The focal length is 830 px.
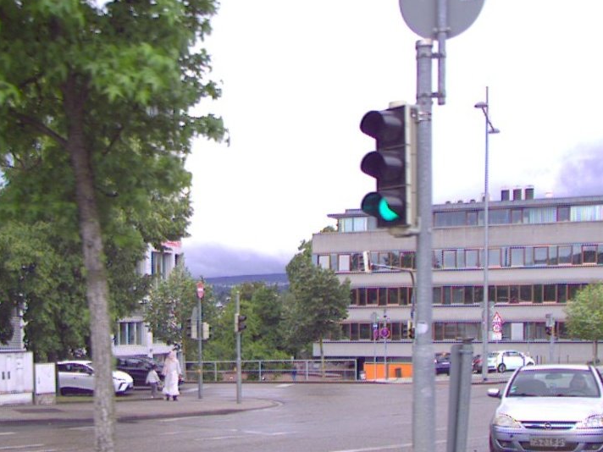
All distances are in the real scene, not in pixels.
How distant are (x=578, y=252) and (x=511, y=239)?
5.62 m

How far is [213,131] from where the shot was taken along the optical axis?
6.53 metres

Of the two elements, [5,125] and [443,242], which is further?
[443,242]

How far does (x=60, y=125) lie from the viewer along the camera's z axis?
6588mm

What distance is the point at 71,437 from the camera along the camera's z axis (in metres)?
14.9

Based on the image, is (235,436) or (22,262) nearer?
(235,436)

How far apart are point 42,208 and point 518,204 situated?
77.3m

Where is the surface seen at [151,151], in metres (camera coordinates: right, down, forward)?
(-1.34, -0.64, 7.43)

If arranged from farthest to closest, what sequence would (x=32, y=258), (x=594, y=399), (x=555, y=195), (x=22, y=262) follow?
(x=555, y=195) > (x=22, y=262) > (x=32, y=258) > (x=594, y=399)

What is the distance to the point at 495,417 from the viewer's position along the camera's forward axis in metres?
12.1

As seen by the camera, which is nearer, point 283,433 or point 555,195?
point 283,433

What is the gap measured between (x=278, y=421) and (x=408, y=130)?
511 inches

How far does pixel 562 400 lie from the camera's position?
1192 cm

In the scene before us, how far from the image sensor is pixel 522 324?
77.7 meters

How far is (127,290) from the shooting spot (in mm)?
26081

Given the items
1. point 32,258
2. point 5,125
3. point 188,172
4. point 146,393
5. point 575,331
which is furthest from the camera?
point 575,331

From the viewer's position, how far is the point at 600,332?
7625cm

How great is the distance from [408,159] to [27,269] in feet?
64.4

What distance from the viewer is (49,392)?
22.8 metres

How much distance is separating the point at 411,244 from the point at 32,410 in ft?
52.6

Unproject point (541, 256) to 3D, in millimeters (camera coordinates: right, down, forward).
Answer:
(21030, 2793, 77877)

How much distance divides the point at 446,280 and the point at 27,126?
74859mm

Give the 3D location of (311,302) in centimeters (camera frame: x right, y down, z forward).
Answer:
(41, 379, 4296)
